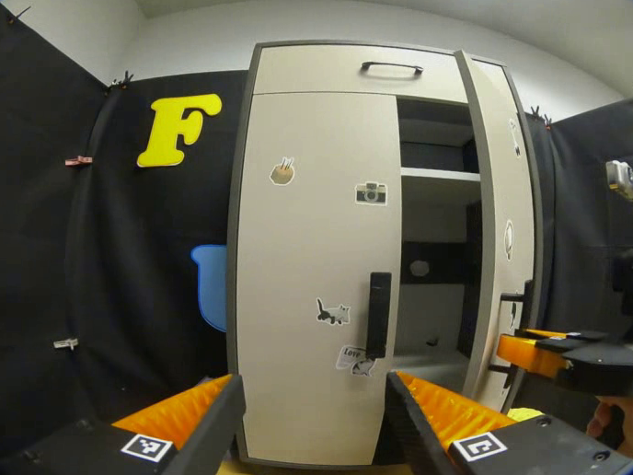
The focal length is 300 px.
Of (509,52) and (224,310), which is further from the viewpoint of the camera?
(509,52)

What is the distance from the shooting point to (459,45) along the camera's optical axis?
112.3cm

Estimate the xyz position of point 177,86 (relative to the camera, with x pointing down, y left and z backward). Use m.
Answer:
(-0.663, 0.534, -0.901)

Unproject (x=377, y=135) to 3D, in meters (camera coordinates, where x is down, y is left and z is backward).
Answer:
(-0.193, -0.102, -0.458)

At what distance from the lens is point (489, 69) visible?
1.480 feet

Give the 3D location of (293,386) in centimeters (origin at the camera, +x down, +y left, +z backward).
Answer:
(28.7, 4.0, -44.2)

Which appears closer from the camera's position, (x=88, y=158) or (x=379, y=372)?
(x=379, y=372)

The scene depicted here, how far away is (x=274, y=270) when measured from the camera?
44.8cm

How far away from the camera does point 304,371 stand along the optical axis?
44.1 cm

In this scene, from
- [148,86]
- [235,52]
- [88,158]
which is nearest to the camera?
[88,158]

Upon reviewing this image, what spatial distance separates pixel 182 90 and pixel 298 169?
82.5 centimetres

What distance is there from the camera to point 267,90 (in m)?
0.477

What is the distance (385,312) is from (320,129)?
346 millimetres

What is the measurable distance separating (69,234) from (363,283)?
0.979 meters

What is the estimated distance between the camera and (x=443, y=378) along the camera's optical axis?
21.31 inches

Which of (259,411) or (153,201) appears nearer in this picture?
(259,411)

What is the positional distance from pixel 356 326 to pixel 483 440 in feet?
1.269

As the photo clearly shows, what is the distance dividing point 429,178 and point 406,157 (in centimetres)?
29.4

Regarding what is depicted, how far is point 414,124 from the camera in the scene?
23.60 inches

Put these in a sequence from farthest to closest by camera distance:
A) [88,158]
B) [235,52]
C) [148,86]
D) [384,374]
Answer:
[235,52] → [148,86] → [88,158] → [384,374]

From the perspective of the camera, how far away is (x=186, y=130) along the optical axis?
886mm

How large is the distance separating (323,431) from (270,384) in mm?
156

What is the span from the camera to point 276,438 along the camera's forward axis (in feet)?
1.460
